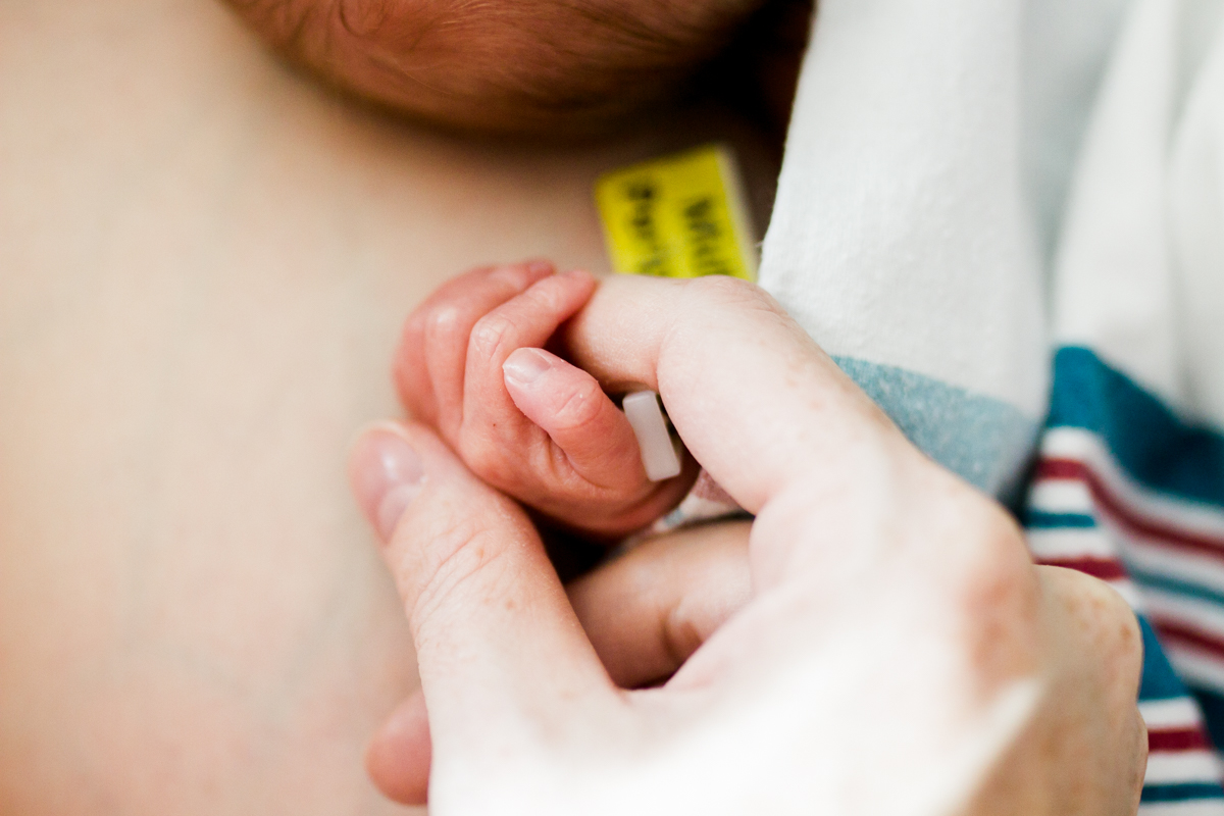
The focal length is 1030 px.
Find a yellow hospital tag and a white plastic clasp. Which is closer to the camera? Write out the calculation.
Yellow hospital tag: pixel (678, 216), depth ≈ 20.5 cm
White plastic clasp: pixel (651, 436), depth ≈ 16.0 cm
Compare the depths: 16.0 < 20.5
Answer: white plastic clasp
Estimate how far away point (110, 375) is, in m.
0.189
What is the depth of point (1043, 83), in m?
0.207
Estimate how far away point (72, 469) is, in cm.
18.6
